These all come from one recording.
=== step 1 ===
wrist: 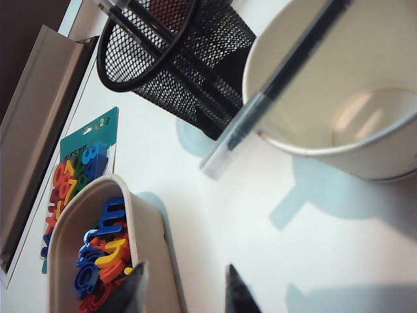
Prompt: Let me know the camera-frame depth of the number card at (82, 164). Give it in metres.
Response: around 0.347 meters

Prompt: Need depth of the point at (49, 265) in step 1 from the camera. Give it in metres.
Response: around 0.251 meters

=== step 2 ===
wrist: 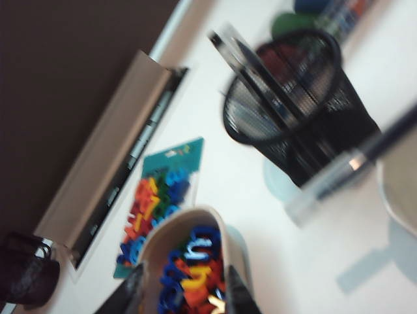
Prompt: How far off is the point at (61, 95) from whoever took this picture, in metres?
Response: around 0.503 meters

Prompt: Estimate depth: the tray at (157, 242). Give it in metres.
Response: around 0.298 meters

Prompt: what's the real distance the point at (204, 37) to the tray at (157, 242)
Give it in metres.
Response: around 0.369 meters

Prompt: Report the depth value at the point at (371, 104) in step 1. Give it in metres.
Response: around 0.167 meters

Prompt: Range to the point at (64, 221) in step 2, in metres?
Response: around 0.520 meters

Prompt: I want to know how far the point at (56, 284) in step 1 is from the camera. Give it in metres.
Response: around 0.245 meters

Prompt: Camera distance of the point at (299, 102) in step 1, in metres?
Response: around 0.146 meters

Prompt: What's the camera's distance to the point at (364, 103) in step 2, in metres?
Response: around 0.260 meters

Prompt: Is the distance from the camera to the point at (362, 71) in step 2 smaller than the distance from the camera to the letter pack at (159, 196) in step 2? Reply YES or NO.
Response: YES

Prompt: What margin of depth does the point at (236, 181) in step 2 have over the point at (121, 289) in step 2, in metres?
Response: around 0.240 meters

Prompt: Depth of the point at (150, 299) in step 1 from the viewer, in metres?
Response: around 0.181 meters

